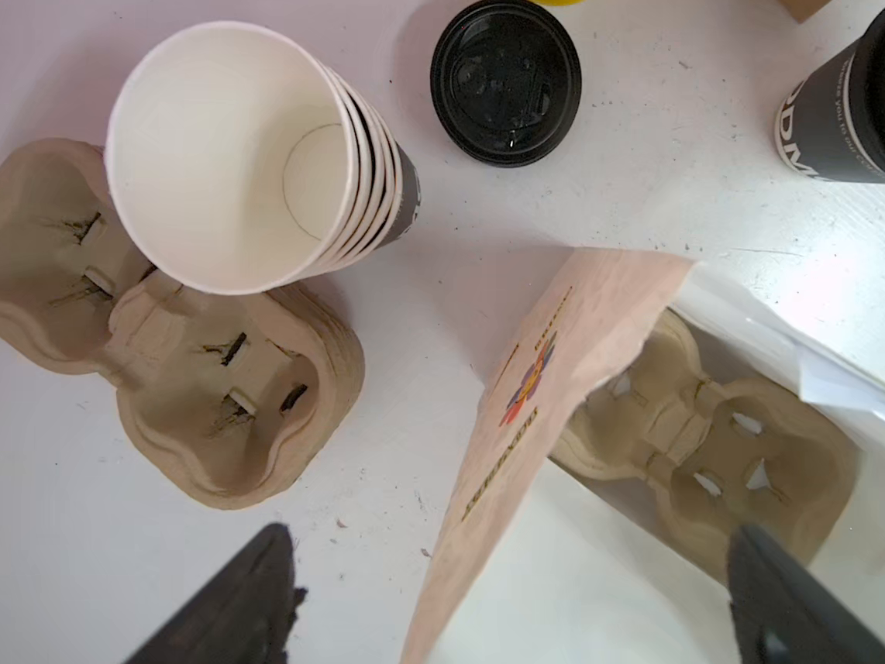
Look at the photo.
Q1. Which direction should a lid resting on the loose black lid at (505,80) be shifted in the image to cover the black lidded cup at (833,121) instead, right or left?
A1. right

Q2. A lid slides in horizontally and hides the carrier at (697,442) only after hiding the black lidded cup at (833,121). From which side of the image does it enter: left or right?
A2. right

Q3. Which direction in the picture, left or right, would the carrier at (697,442) travel if it were pushed directly away from the gripper?
A3. right

